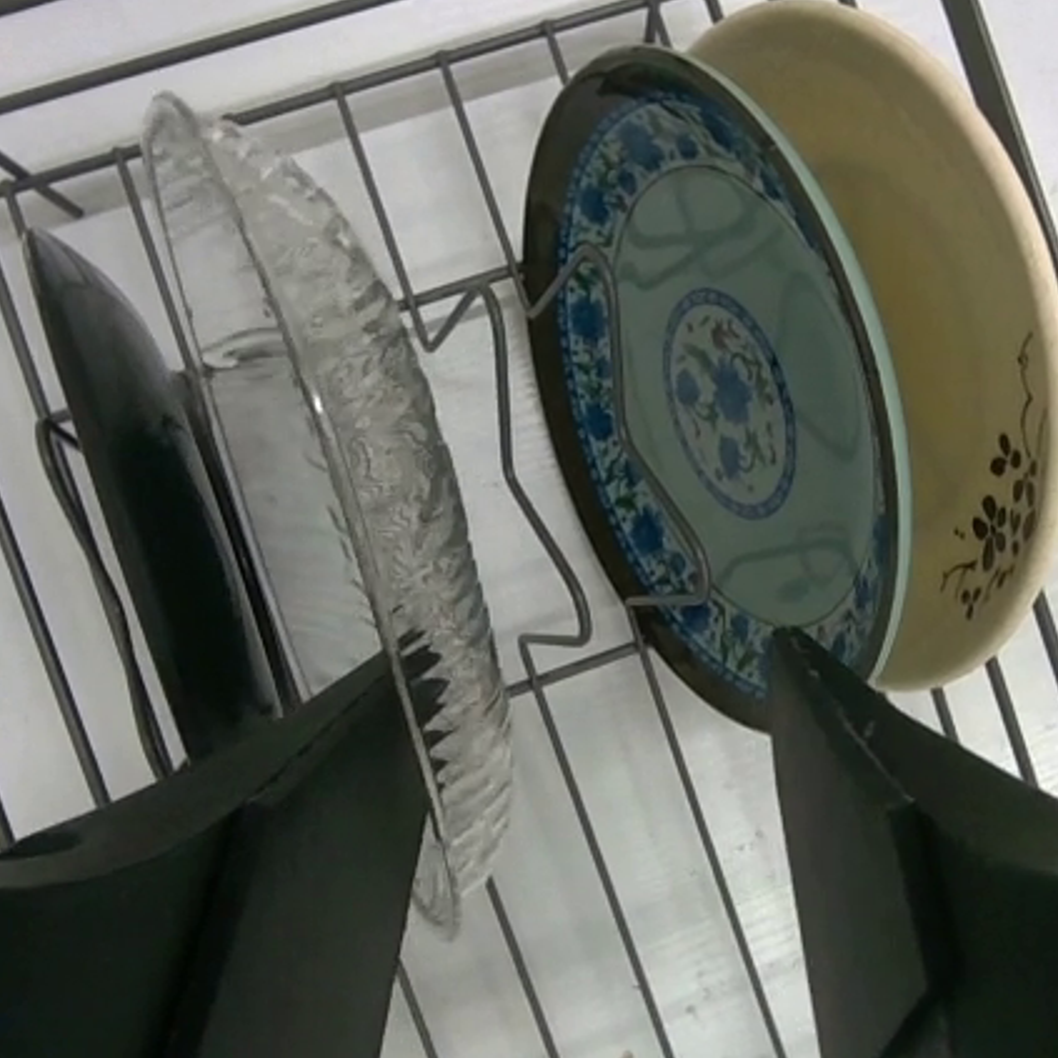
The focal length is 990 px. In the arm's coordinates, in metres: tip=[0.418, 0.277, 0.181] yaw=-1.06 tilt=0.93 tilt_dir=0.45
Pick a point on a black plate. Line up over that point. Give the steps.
Black plate: at (136, 431)
Spot straight below the gripper: (589, 618)
Error right in the image: about -0.072 m
Error up in the image: about 0.035 m
Image right, in the arm's axes = (cos(yaw), sin(yaw)) = (cos(-1.06), sin(-1.06)) = (0.489, -0.872)
Image up, in the arm's axes = (-sin(yaw), cos(yaw)) = (0.872, 0.489)
Move = error right * image right + error up * image up = -0.072 * (0.489, -0.872) + 0.035 * (0.872, 0.489) = (-0.005, 0.080) m
Goal = tip + move = (0.418, 0.277) + (-0.005, 0.080) = (0.413, 0.357) m
Distance to move = sqrt((-0.005)^2 + 0.080^2) = 0.080 m
Lined up before moving (within 0.02 m)? 0.080 >= 0.02, so no
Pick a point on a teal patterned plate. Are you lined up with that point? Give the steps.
Teal patterned plate: at (714, 361)
Spot straight below the gripper: (589, 618)
Error right in the image: about 0.027 m
Error up in the image: about 0.059 m
Image right, in the arm's axes = (cos(yaw), sin(yaw)) = (cos(-1.06), sin(-1.06)) = (0.489, -0.872)
Image up, in the arm's axes = (-sin(yaw), cos(yaw)) = (0.872, 0.489)
Move = error right * image right + error up * image up = 0.027 * (0.489, -0.872) + 0.059 * (0.872, 0.489) = (0.065, 0.005) m
Goal = tip + move = (0.418, 0.277) + (0.065, 0.005) = (0.483, 0.282) m
Distance to move = sqrt(0.065^2 + 0.005^2) = 0.065 m
Lined up (within 0.02 m)? 0.065 >= 0.02, so no
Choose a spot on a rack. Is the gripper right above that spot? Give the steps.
Rack: at (478, 298)
Spot straight below the gripper: (589, 618)
Error right in the image: about -0.032 m
Error up in the image: about 0.095 m
Image right, in the arm's axes = (cos(yaw), sin(yaw)) = (cos(-1.06), sin(-1.06)) = (0.489, -0.872)
Image up, in the arm's axes = (-sin(yaw), cos(yaw)) = (0.872, 0.489)
Move = error right * image right + error up * image up = -0.032 * (0.489, -0.872) + 0.095 * (0.872, 0.489) = (0.067, 0.074) m
Goal = tip + move = (0.418, 0.277) + (0.067, 0.074) = (0.485, 0.351) m
Distance to move = sqrt(0.067^2 + 0.074^2) = 0.100 m
Lined up (within 0.02 m)? 0.100 >= 0.02, so no
